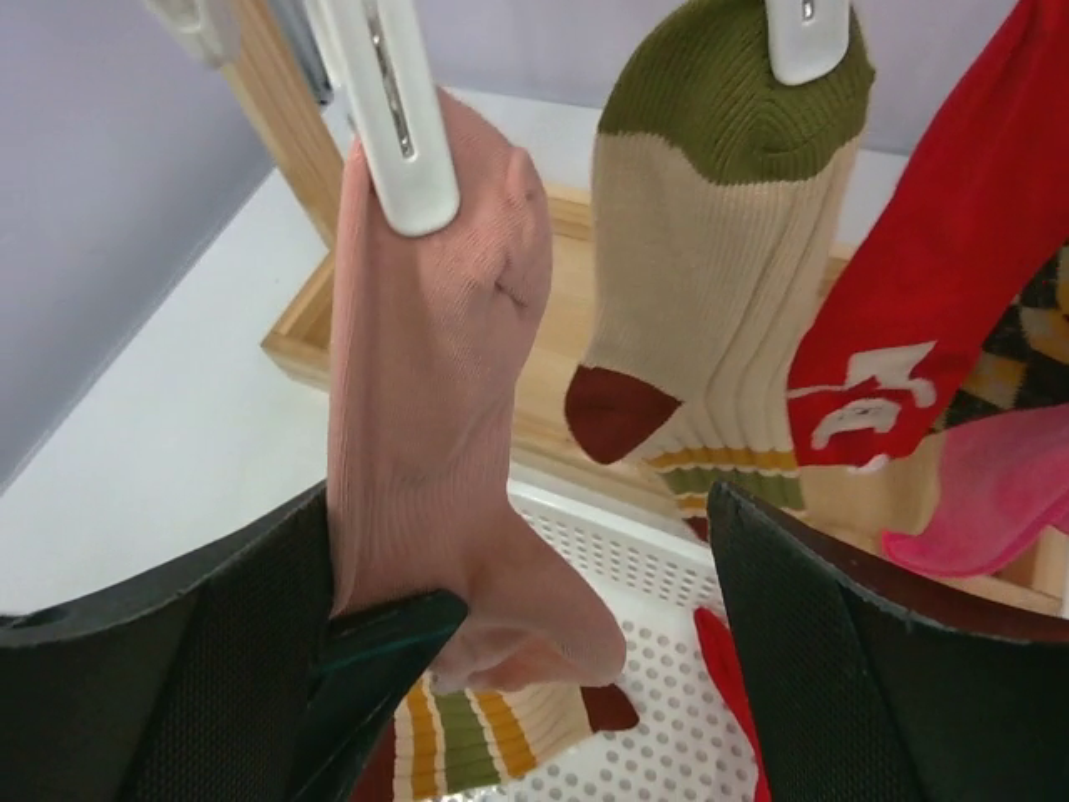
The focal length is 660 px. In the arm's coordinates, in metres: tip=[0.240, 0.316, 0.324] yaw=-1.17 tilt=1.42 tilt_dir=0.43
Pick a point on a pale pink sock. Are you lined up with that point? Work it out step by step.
Pale pink sock: at (426, 385)
Going straight down, the gripper lands at: (549, 551)
Offset right in the image ≈ -0.013 m
Offset up in the image ≈ 0.011 m
Image right, in the arm's axes = (cos(yaw), sin(yaw)) = (cos(-1.17), sin(-1.17)) = (0.390, -0.921)
Image up, in the arm's axes = (-sin(yaw), cos(yaw)) = (0.921, 0.390)
Move = offset right × image right + offset up × image up = -0.013 × (0.390, -0.921) + 0.011 × (0.921, 0.390) = (0.005, 0.016) m
Target = tip + move = (0.240, 0.316) + (0.005, 0.016) = (0.245, 0.332) m
Length of the move = √(0.005² + 0.016²) = 0.017 m
Lined up (within 0.02 m)? 0.017 < 0.02, so yes
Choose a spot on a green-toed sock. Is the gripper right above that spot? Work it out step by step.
Green-toed sock: at (727, 251)
Going straight down, the gripper lands at: (549, 551)
Offset right in the image ≈ 0.056 m
Offset up in the image ≈ 0.066 m
Image right, in the arm's axes = (cos(yaw), sin(yaw)) = (cos(-1.17), sin(-1.17)) = (0.390, -0.921)
Image up, in the arm's axes = (-sin(yaw), cos(yaw)) = (0.921, 0.390)
Move = offset right × image right + offset up × image up = 0.056 × (0.390, -0.921) + 0.066 × (0.921, 0.390) = (0.083, -0.026) m
Target = tip + move = (0.240, 0.316) + (0.083, -0.026) = (0.323, 0.290) m
Length of the move = √(0.083² + (-0.026)²) = 0.087 m
Lined up (within 0.02 m)? 0.087 ≥ 0.02, so no
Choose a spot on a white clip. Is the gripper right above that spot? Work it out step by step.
White clip: at (393, 117)
Going straight down, the gripper lands at: (549, 551)
Offset right in the image ≈ -0.008 m
Offset up in the image ≈ 0.035 m
Image right, in the arm's axes = (cos(yaw), sin(yaw)) = (cos(-1.17), sin(-1.17)) = (0.390, -0.921)
Image up, in the arm's axes = (-sin(yaw), cos(yaw)) = (0.921, 0.390)
Move = offset right × image right + offset up × image up = -0.008 × (0.390, -0.921) + 0.035 × (0.921, 0.390) = (0.029, 0.021) m
Target = tip + move = (0.240, 0.316) + (0.029, 0.021) = (0.269, 0.337) m
Length of the move = √(0.029² + 0.021²) = 0.036 m
Lined up (within 0.02 m)? 0.036 ≥ 0.02, so no
